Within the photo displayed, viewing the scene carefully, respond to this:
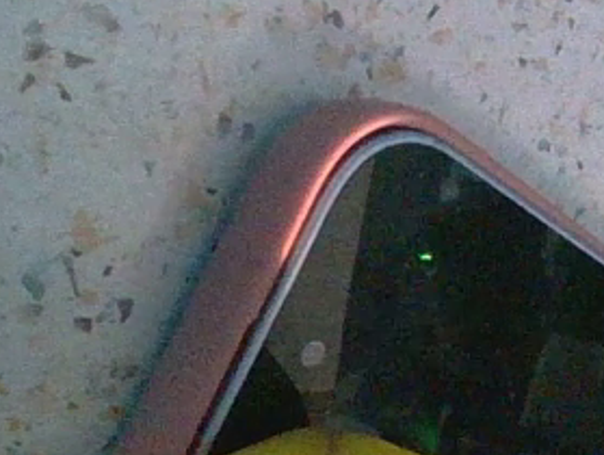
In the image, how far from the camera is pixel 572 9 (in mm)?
128

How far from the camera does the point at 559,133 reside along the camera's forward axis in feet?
0.430

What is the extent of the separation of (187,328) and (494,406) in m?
0.047

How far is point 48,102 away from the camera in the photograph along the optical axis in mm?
82

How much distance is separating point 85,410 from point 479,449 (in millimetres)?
55

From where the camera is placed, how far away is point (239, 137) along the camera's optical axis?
0.096m

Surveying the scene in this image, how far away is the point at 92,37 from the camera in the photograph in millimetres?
84

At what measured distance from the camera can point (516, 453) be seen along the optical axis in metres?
0.122

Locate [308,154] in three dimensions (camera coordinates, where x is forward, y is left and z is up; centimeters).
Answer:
(9.2, -0.1, 0.8)

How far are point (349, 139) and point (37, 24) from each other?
3.4cm

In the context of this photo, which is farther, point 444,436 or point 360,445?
point 444,436

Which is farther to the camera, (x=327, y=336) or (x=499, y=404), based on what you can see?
(x=499, y=404)

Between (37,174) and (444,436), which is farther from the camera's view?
(444,436)

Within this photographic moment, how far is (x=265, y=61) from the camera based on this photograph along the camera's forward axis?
0.096m

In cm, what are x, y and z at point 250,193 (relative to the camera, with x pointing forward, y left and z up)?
(9.4, 0.6, 0.4)

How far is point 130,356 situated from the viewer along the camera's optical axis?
0.093m

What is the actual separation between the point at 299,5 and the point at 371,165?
21mm

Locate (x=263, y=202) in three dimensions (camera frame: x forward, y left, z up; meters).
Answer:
(0.092, 0.004, 0.003)

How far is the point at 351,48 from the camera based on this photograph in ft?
0.339

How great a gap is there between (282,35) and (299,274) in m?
0.028

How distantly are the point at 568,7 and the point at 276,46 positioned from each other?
2.17 inches
